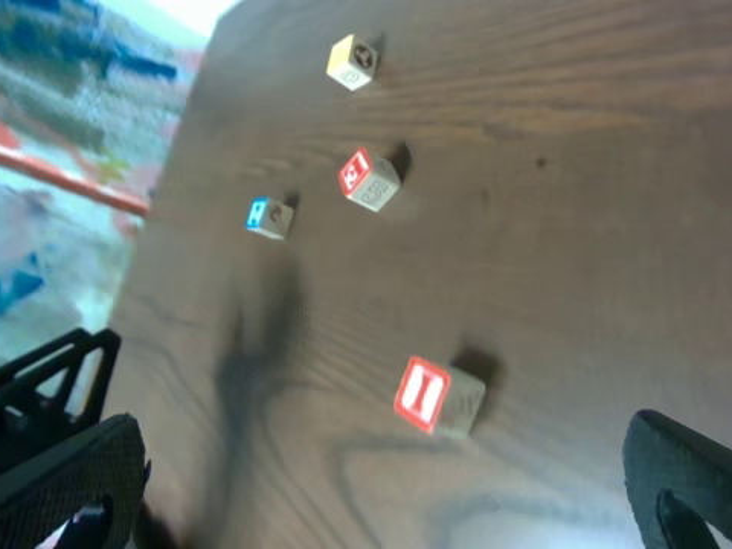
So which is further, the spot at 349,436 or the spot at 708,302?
the spot at 349,436
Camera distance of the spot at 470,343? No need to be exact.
about 0.27 metres
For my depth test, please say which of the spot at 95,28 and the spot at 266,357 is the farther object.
the spot at 95,28
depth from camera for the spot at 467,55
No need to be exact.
about 0.34 metres
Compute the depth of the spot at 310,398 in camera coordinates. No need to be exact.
about 0.37 metres
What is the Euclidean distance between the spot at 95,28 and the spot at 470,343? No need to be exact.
about 1.12 metres
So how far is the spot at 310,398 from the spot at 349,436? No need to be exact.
about 0.05 metres
